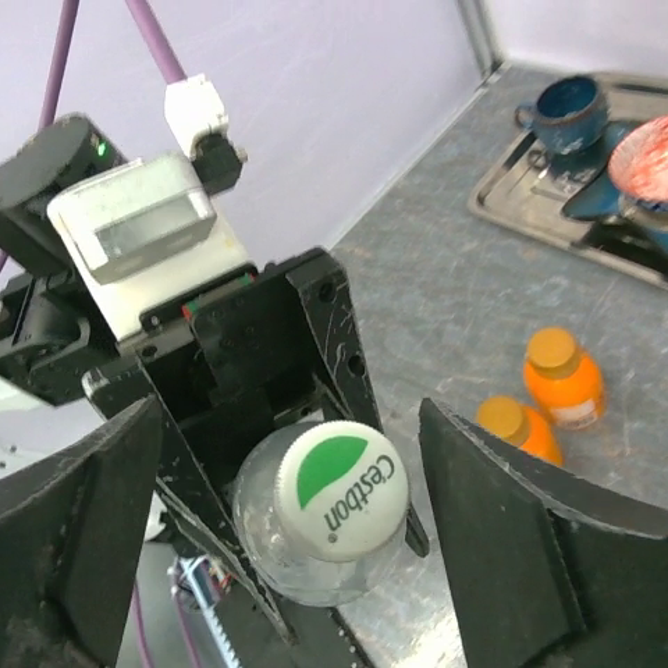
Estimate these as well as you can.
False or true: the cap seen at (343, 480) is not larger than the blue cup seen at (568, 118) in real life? true
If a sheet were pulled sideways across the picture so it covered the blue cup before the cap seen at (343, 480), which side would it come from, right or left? right
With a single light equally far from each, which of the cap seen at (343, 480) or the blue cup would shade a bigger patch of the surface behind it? the blue cup
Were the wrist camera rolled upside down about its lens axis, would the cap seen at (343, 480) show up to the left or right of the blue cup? right
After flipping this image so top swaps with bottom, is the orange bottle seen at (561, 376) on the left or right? right
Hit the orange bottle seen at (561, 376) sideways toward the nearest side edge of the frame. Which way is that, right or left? right
